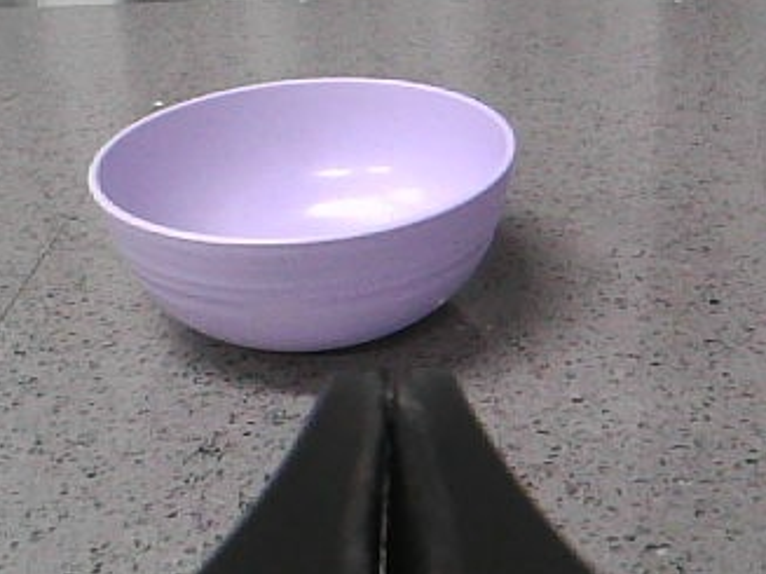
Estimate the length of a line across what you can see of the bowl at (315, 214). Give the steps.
True size ≈ 11.2 cm
Edges: (106, 214), (500, 214)
Size in the image = 500 - 106 = 394 px
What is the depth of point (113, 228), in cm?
33.3
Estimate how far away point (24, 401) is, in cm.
34.5
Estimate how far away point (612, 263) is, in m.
0.404
